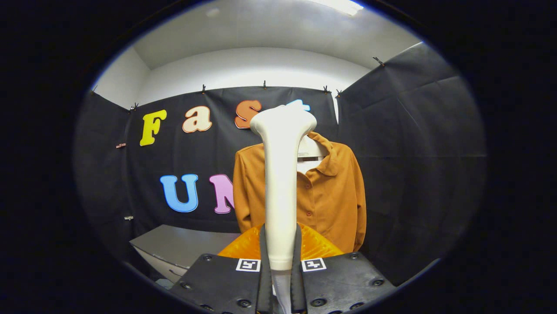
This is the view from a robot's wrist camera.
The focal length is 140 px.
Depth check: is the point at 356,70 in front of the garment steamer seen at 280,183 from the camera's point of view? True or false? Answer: False
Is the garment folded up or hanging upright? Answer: It is hanging upright.
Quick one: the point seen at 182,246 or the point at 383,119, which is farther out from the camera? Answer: The point at 383,119
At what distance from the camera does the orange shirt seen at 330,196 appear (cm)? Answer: Approximately 41.4 centimeters
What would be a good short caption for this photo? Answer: Gripper holding a white device near a shirt
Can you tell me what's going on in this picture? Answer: A gripper holds a white handheld device in front of an orange-brown collared shirt, with colourful letters on a black curtain behind it.
